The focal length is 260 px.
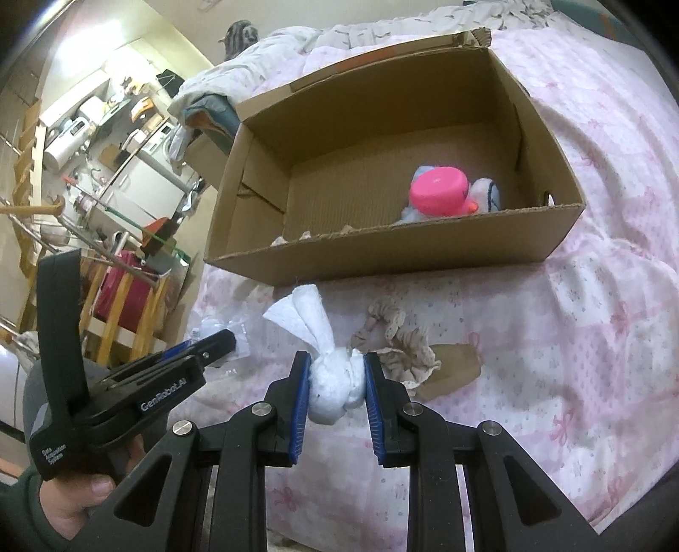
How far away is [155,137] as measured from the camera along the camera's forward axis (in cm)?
193.1

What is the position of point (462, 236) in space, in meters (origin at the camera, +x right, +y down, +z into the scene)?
(0.073, -0.034, 0.138)

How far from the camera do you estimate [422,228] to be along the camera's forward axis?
134 millimetres

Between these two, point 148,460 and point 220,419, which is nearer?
point 148,460

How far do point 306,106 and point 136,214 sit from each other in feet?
8.36

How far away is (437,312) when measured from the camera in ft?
0.60

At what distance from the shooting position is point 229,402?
22.7 centimetres

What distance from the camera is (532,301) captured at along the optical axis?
0.15 meters

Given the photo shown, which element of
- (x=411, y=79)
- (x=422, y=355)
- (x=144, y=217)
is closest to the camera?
(x=422, y=355)

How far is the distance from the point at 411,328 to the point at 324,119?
243 mm

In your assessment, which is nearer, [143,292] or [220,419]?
[220,419]

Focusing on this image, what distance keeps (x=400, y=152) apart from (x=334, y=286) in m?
0.17

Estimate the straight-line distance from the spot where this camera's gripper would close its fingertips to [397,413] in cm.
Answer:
5.7

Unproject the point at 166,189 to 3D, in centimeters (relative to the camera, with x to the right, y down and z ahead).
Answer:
(-180.1, -110.9, 216.3)

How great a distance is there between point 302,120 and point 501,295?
0.27 meters

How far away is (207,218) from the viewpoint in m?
1.75

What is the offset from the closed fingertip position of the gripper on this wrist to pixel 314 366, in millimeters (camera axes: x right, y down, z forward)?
(-11, -6, -20)

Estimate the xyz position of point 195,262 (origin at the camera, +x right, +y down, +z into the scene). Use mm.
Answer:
(-924, -212, 1516)

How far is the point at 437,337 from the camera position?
17.7 centimetres

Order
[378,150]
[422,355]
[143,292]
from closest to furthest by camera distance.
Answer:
1. [422,355]
2. [378,150]
3. [143,292]

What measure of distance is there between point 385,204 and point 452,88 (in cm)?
15.1

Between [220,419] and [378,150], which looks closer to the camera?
[220,419]

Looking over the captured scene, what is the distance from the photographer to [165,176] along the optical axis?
6.953ft

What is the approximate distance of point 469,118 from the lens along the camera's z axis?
21.6cm

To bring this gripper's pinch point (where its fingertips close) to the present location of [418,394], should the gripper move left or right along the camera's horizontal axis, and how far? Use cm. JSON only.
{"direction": "right", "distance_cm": 5.4}

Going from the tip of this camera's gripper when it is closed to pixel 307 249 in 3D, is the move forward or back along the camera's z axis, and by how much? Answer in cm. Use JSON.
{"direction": "forward", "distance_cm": 4.4}

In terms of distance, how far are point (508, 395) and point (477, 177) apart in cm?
19.8
